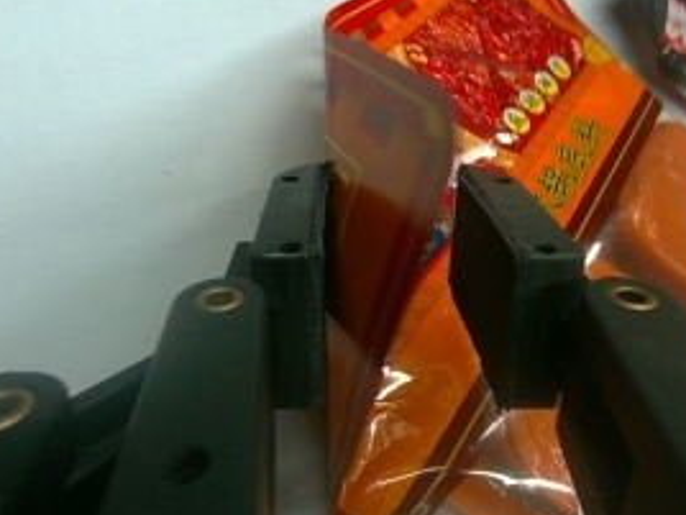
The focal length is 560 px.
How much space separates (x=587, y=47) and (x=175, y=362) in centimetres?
17.8

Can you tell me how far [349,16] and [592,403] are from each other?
0.410ft

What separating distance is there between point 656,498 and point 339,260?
6.0 cm

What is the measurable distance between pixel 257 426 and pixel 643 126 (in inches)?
6.22

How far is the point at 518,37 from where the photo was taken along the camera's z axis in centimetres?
17.4

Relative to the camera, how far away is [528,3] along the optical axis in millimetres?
184

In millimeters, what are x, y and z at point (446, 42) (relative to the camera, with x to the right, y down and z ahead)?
(31, -64, 162)

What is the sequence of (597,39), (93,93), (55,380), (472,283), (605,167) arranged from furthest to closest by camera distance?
(597,39) → (605,167) → (93,93) → (472,283) → (55,380)

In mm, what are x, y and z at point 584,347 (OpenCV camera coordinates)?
(31, 11, 71)

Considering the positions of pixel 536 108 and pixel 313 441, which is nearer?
pixel 313 441

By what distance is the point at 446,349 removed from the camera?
112mm

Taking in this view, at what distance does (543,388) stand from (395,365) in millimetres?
33

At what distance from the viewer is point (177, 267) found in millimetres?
112

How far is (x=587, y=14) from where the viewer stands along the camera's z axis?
210mm

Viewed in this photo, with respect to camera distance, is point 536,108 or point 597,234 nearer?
point 597,234

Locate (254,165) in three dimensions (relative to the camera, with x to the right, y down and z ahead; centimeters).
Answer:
(-2.0, -2.1, 12.9)

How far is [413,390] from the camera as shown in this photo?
0.106 metres

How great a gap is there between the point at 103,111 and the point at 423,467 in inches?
3.88

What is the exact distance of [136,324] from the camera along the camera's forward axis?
4.14 inches

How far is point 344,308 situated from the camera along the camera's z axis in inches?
3.78

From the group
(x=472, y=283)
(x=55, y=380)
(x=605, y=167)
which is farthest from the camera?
(x=605, y=167)

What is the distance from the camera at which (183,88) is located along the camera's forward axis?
131 millimetres

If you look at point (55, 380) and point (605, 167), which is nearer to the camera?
point (55, 380)
